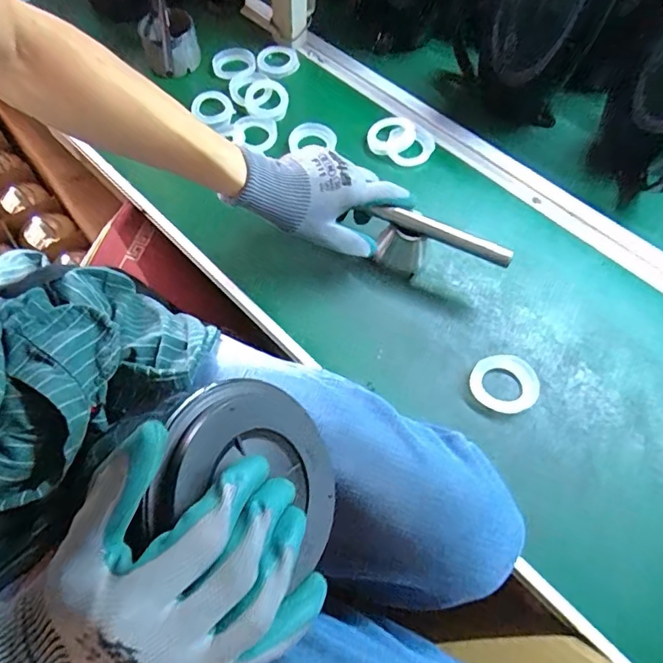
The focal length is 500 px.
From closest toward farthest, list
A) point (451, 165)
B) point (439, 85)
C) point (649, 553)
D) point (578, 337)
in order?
point (649, 553)
point (578, 337)
point (451, 165)
point (439, 85)

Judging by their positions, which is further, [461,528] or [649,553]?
[649,553]

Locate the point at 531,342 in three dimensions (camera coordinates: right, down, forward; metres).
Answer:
(0.202, 0.009, 0.529)

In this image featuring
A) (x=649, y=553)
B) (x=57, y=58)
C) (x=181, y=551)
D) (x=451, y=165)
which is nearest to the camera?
(x=181, y=551)

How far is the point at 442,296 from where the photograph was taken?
1.791ft

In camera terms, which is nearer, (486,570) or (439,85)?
(486,570)

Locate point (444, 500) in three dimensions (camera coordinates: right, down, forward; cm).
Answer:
(7.1, 10.8, 33.5)

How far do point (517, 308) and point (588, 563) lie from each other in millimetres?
240

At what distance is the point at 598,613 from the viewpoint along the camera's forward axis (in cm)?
44.0

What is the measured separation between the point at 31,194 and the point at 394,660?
94.8 cm

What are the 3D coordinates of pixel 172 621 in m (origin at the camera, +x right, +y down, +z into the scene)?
(-0.070, 0.126, 0.218)

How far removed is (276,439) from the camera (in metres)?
0.296

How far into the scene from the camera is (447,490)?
1.113 ft

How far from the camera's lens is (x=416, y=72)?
0.734 metres

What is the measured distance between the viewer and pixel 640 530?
0.461 m

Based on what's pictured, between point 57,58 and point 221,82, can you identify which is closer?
point 57,58

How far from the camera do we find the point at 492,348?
1.710ft

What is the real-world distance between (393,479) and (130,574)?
176 mm

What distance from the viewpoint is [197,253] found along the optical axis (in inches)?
21.48

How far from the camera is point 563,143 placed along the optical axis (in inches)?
26.90

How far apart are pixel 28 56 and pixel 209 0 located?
0.525 m

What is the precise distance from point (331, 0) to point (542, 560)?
0.792 metres

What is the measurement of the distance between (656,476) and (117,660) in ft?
1.529
